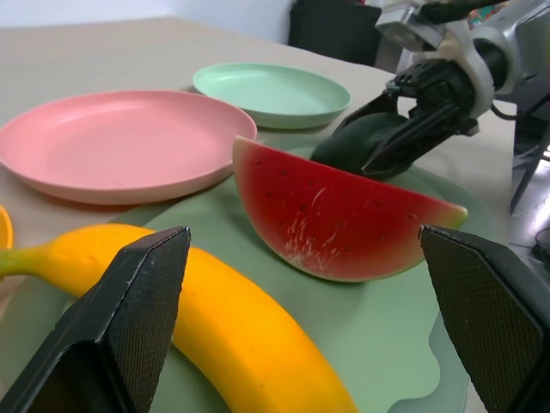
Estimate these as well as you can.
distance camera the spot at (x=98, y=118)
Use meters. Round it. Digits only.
0.32
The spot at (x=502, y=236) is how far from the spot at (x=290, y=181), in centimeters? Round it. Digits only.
17
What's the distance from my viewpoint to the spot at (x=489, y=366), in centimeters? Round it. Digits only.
7
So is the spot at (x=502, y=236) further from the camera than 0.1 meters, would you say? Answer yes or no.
Yes.
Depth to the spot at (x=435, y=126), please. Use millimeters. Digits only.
243
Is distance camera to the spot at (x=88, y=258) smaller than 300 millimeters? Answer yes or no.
Yes.
